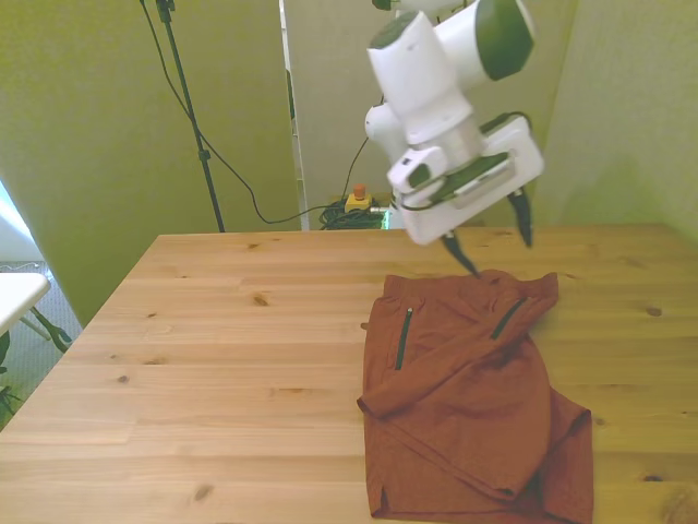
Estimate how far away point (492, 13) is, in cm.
49.8
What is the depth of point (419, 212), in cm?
56.6
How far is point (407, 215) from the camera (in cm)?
56.0
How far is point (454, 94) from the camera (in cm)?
50.3
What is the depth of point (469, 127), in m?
0.515
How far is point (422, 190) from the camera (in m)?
0.546
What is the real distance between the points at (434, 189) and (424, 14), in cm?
35.6
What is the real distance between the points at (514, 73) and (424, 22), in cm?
13.7
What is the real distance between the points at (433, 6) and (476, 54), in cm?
22.6
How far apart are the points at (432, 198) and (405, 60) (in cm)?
17.1
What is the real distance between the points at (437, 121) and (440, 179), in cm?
7.3
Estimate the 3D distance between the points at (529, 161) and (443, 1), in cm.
30.7
